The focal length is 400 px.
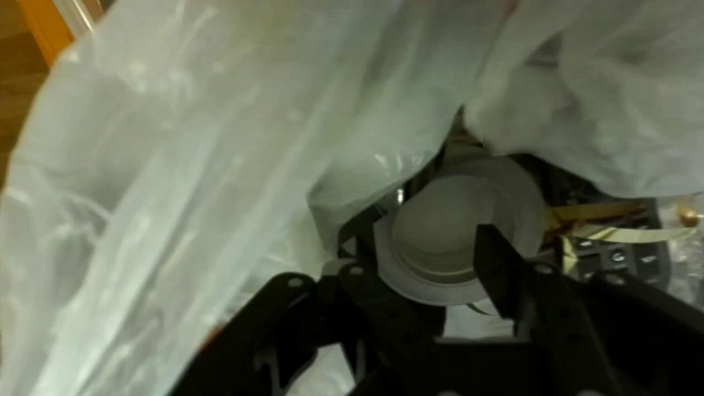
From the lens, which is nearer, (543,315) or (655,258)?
(543,315)

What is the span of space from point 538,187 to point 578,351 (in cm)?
10.8

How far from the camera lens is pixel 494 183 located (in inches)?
6.92

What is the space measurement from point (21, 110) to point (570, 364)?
1736mm

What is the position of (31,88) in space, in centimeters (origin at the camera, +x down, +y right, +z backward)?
(-35.9, -104.1, -130.0)

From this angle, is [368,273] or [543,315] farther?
[368,273]

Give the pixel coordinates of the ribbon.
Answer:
(448, 220)

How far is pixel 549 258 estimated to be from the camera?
0.634ft

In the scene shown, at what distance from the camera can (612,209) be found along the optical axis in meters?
0.183

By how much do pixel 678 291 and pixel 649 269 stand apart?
0.113ft

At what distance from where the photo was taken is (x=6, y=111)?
4.415ft

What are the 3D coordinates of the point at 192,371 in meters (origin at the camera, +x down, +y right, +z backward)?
(0.036, -0.034, -0.085)

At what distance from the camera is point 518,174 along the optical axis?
0.174 metres

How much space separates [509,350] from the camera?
0.093m

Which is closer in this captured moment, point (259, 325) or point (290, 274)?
point (259, 325)

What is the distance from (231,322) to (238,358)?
0.57 inches

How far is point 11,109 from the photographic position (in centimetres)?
133.8

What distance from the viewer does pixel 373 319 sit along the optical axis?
9.4 centimetres
